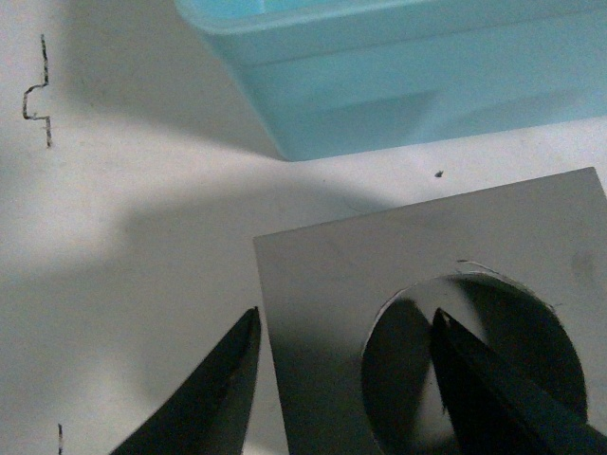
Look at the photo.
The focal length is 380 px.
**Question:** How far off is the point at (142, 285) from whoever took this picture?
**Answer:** 18.1 cm

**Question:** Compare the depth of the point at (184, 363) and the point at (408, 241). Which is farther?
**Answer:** The point at (184, 363)

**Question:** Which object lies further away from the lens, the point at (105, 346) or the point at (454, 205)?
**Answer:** The point at (105, 346)

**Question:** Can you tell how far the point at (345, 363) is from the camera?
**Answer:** 8.9 cm

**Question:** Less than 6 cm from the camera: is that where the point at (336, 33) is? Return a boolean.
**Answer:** False

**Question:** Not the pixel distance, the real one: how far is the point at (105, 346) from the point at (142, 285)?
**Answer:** 3.3 cm

